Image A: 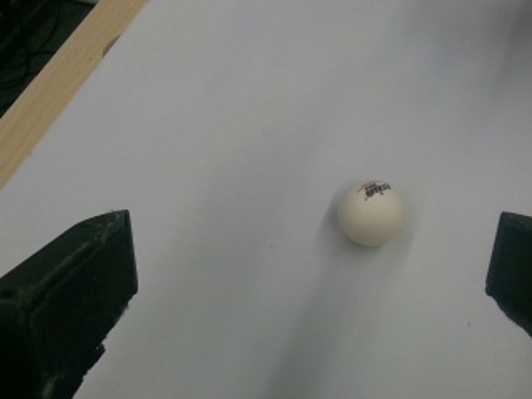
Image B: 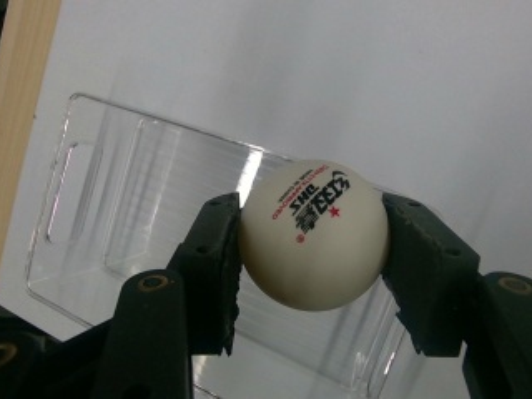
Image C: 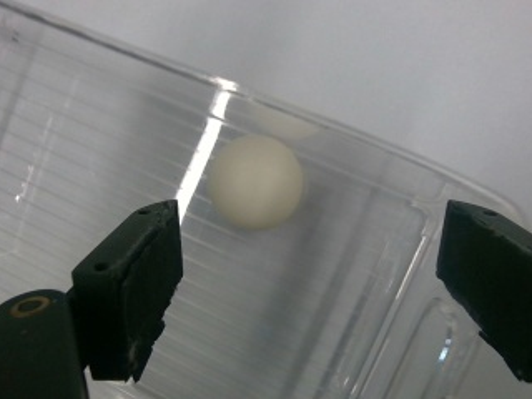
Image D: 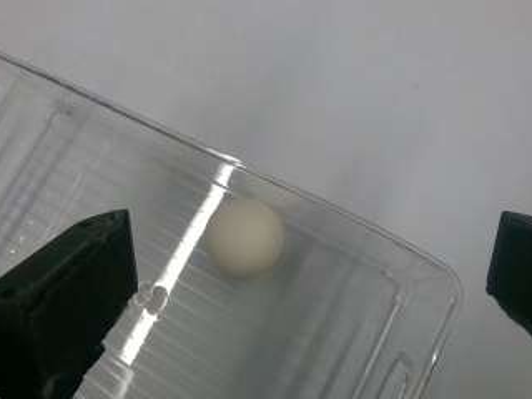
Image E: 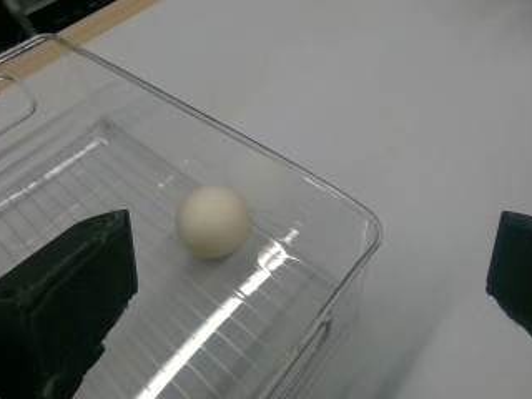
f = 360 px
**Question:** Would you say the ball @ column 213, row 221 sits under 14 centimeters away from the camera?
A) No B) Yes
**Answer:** A)

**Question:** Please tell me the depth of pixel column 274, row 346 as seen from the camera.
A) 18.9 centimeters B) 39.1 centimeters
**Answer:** A)

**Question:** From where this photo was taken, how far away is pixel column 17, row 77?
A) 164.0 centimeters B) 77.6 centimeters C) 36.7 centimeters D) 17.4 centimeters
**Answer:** C)

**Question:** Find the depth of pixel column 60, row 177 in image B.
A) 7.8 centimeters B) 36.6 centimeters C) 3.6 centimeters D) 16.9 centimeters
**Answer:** B)

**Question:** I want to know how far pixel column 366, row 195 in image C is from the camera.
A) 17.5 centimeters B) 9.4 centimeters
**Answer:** A)

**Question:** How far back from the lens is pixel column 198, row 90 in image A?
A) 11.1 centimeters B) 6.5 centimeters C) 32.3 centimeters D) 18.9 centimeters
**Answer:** C)

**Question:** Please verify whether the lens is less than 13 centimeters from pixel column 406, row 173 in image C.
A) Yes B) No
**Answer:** B)

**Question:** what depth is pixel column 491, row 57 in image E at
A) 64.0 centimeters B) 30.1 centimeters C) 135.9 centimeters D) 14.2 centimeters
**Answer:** B)

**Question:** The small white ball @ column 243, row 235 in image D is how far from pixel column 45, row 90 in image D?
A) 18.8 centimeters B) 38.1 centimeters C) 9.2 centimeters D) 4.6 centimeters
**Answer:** A)

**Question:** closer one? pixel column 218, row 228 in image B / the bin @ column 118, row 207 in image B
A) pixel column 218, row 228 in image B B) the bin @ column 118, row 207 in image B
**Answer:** A)

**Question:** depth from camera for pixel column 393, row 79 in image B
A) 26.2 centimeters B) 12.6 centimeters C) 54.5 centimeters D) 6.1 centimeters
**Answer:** A)

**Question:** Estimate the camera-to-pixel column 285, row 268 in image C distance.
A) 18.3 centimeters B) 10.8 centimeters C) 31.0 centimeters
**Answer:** A)

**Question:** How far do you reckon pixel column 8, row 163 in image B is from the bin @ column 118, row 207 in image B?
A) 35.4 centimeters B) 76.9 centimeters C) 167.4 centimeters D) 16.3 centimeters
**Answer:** D)

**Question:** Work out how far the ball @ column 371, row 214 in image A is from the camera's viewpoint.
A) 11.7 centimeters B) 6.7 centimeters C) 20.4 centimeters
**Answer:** C)

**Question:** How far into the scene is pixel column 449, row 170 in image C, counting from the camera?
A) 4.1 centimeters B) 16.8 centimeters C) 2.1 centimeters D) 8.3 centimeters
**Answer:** B)

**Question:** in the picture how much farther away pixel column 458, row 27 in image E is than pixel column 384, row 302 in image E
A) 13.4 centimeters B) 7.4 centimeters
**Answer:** A)

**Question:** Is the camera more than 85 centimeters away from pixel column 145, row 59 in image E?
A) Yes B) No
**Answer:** B)

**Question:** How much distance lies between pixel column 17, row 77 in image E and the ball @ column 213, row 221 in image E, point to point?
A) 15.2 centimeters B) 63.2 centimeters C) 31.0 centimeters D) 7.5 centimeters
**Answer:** C)

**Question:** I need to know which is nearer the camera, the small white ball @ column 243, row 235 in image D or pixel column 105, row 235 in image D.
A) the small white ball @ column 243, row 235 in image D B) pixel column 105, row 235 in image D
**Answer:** B)

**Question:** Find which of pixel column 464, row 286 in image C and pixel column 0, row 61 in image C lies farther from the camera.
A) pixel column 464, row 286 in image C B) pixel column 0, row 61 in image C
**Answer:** B)

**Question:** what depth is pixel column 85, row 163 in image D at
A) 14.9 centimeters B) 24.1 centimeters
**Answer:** B)

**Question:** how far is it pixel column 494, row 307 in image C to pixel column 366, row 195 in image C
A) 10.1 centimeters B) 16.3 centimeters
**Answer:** A)

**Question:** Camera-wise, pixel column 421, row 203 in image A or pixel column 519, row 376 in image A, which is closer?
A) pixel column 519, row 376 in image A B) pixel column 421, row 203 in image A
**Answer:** A)

